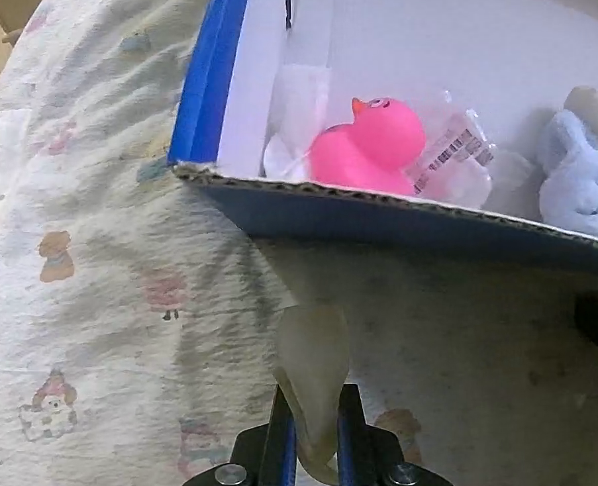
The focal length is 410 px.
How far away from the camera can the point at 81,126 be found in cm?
19.3

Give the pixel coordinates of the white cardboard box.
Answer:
[453, 229]

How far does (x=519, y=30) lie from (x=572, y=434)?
0.22 metres

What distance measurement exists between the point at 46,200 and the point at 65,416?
0.10 m

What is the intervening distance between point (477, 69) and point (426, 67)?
0.094ft

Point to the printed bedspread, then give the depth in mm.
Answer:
(88, 210), 176 mm

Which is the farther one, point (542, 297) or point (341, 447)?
point (542, 297)

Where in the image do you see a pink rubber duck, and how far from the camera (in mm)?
[373, 146], 147 mm

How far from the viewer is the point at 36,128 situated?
197 millimetres

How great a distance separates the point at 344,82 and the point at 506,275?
0.12 m

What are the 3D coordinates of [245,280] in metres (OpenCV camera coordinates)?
(-0.022, 0.015, 0.165)

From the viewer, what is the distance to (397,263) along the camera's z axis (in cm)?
17.1

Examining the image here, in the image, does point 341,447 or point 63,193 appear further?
point 63,193

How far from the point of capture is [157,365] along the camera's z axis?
0.507 feet

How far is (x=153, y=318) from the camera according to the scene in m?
0.16

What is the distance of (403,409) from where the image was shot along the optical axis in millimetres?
151

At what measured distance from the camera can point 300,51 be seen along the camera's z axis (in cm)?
19.1

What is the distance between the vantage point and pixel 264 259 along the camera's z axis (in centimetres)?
16.9

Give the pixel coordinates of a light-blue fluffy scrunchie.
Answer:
(592, 195)

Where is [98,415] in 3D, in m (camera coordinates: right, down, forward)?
(-0.086, 0.070, 0.146)

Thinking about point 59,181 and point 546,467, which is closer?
point 546,467
